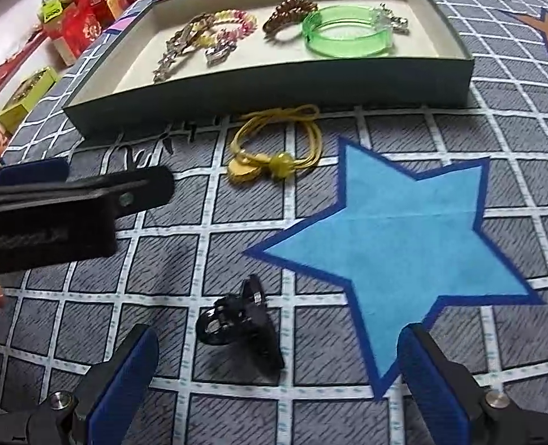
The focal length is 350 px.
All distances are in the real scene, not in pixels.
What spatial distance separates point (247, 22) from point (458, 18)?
0.207m

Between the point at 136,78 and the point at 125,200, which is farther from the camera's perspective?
the point at 136,78

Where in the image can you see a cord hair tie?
[275,142]

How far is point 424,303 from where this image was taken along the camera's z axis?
0.133 m

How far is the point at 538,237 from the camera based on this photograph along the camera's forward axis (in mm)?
137

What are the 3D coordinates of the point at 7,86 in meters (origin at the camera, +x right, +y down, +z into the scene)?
(-1.487, -0.779, 1.414)

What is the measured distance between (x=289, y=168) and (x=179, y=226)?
0.213 ft

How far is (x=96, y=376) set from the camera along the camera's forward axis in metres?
0.079

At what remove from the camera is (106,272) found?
173 mm

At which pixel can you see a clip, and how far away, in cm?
[241,326], 12.9 cm

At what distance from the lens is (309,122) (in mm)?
201

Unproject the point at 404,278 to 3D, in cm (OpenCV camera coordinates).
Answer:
(5.6, 2.4, 14.1)

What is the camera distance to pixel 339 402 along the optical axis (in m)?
0.119

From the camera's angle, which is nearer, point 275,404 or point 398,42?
point 275,404

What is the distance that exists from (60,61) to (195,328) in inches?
96.12

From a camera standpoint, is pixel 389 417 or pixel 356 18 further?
pixel 356 18

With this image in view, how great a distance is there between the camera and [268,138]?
0.670ft

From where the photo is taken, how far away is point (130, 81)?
287 millimetres
